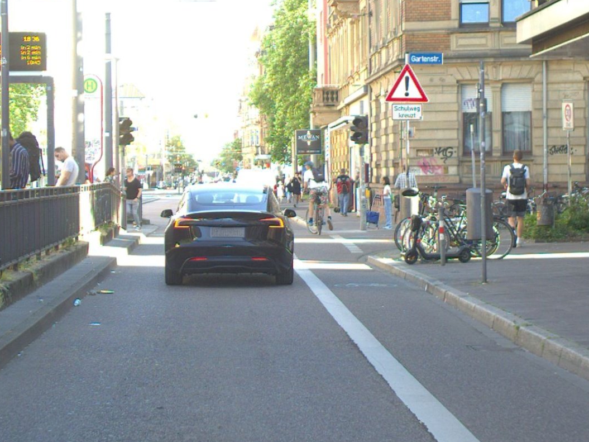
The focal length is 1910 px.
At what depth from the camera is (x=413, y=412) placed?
13.0 m

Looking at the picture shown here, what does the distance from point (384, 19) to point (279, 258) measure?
44022 mm

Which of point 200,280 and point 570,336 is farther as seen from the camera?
point 200,280

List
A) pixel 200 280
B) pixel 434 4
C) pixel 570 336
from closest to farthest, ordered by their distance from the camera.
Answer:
pixel 570 336
pixel 200 280
pixel 434 4

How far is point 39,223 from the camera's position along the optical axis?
75.9 ft

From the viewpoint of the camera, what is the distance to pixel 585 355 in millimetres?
15928

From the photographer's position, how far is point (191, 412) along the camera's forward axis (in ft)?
41.9

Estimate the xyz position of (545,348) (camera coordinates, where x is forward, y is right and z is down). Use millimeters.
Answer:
(17596, 2299, 1162)

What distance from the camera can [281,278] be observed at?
26443 mm

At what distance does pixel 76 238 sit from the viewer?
28396 millimetres

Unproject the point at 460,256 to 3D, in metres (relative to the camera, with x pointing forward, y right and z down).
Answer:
(30.61, 2.65, 0.56)

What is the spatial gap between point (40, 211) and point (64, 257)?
11.7 ft

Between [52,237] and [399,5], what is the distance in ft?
126

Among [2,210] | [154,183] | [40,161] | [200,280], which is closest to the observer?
[2,210]

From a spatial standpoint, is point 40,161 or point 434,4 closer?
point 40,161

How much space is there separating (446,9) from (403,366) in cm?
3984

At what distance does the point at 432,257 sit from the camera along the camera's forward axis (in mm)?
31673

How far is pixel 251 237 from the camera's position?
26.2 meters

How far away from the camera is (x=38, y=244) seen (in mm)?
23240

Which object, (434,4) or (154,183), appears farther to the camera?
(434,4)

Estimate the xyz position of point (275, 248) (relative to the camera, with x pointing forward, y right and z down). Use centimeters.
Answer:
(2631, -26, 38)

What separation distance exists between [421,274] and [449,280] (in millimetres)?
2813

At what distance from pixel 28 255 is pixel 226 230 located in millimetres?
4660
